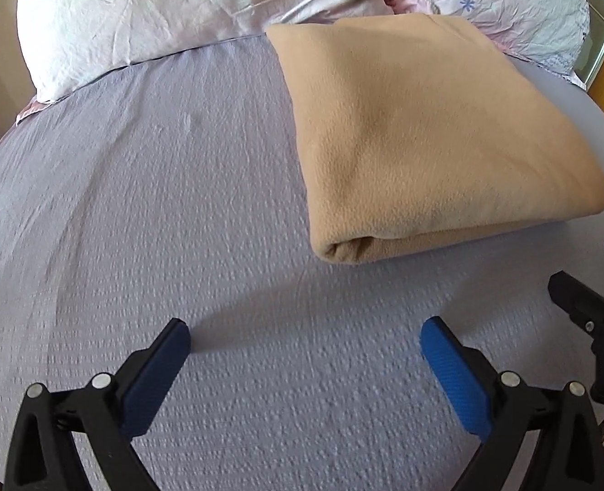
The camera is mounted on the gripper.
**How far apart are the surface at (x=460, y=63) and the surface at (x=224, y=236) in real space, point to point, in centimetres? Roughly is fine.**
19 cm

**distance from camera to the lilac bed sheet at (x=147, y=220), in centimetres? Roughly is fine. If it isn't there, say "n/a".**
14 cm

